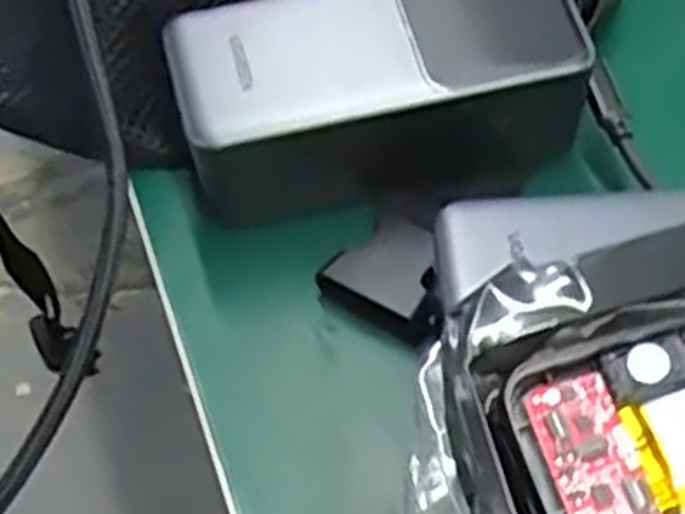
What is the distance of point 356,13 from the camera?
0.33 metres

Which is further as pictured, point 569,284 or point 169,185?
point 169,185

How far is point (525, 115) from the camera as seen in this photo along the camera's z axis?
0.34 metres

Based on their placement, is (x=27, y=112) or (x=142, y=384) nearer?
(x=27, y=112)

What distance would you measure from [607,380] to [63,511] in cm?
82.1

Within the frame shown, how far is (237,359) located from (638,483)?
0.618ft

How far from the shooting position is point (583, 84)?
0.34 metres

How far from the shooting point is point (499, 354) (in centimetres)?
17.1

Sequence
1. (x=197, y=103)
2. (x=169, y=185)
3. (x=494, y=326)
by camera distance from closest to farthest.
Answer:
(x=494, y=326)
(x=197, y=103)
(x=169, y=185)

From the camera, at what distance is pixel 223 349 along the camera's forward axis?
0.33m

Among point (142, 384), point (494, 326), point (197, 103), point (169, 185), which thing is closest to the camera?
point (494, 326)

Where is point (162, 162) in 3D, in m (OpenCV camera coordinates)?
(-0.060, -0.032, 0.366)

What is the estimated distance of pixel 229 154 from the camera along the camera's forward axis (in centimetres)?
31.6

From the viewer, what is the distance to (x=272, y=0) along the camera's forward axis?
332 mm

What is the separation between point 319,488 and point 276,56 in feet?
0.43

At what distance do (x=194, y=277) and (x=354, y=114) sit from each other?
0.08 meters

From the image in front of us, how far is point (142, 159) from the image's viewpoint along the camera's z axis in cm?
36.6

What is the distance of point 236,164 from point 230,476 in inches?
3.72

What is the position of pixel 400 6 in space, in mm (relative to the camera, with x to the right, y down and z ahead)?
(19, -80, 332)

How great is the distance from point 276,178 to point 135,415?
59.1 cm

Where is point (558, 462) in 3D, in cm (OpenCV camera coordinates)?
(3.5, 3.3, 15.9)

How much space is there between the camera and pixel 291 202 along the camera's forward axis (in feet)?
1.14

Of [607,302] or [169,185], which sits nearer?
[607,302]
